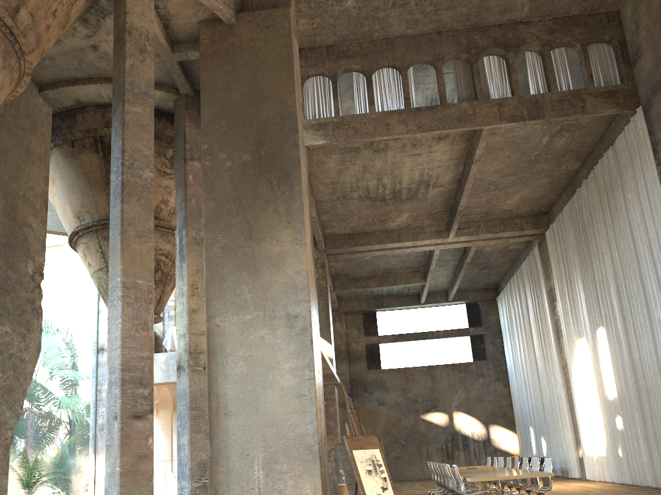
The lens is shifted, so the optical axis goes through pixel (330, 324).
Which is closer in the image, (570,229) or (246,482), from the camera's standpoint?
(246,482)

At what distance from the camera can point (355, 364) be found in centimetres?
2944

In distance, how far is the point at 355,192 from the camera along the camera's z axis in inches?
697

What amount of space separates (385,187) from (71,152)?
434 inches

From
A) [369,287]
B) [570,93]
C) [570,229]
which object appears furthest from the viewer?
[369,287]

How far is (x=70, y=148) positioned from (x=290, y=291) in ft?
14.9

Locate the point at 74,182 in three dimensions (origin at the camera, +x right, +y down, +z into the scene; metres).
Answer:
(-3.69, -2.05, 8.18)

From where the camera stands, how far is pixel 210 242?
6013 mm

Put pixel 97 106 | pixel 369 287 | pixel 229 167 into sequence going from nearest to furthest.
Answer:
pixel 229 167 → pixel 97 106 → pixel 369 287

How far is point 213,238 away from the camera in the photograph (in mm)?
6018

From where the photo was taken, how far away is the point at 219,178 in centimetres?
617

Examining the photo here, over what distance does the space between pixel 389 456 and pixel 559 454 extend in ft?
30.5

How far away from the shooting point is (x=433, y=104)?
2068cm

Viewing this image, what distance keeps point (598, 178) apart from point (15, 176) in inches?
565

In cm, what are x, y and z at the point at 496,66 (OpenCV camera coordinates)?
(416, -650, 1427)

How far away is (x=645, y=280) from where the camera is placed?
1348 cm

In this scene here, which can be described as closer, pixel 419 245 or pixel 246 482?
pixel 246 482

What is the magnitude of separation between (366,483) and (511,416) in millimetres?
24627

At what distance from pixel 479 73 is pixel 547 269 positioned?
944 centimetres

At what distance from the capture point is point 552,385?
2100 cm

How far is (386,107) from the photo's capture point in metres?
14.2

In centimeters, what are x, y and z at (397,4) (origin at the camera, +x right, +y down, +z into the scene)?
(157, -749, 1330)

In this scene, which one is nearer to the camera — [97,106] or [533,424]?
[97,106]
